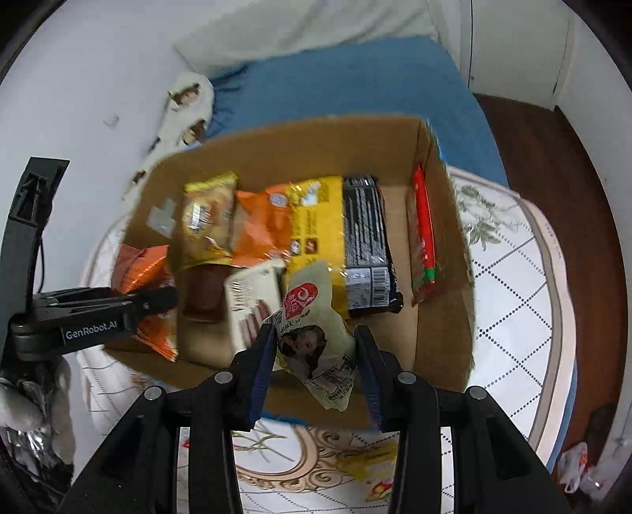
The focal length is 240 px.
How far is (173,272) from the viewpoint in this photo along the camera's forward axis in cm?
29.9

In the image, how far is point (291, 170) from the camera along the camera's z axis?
0.260 m

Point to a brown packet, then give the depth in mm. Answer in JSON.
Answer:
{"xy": [203, 292], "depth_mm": 267}

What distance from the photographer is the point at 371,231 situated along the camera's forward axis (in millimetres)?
219

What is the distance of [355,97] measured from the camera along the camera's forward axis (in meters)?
0.718

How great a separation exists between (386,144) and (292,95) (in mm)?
851

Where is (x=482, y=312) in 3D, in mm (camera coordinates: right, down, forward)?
(168, 47, 198)

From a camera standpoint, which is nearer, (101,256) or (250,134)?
(250,134)

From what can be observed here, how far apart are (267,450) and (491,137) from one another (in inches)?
36.66

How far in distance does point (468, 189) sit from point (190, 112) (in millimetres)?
1198

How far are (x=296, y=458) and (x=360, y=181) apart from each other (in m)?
0.308

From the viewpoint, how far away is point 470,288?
4.79 inches

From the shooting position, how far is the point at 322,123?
0.198 meters

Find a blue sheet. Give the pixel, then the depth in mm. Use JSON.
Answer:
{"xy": [355, 82], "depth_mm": 740}

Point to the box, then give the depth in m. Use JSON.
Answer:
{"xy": [442, 316], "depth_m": 0.157}

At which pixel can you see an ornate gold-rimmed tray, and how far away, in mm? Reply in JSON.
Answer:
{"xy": [311, 463], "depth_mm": 206}

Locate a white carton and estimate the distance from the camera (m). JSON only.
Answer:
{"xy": [252, 304], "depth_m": 0.235}

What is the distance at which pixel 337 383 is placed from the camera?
0.096 meters

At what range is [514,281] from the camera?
0.638 ft

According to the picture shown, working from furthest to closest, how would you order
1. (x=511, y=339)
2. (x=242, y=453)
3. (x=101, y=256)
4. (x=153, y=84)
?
(x=153, y=84) > (x=101, y=256) > (x=242, y=453) > (x=511, y=339)

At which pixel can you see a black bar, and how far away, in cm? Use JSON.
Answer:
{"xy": [367, 245], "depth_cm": 21.6}

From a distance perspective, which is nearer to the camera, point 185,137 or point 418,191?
point 418,191

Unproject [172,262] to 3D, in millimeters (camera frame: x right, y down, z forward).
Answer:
(-191, -4, 297)
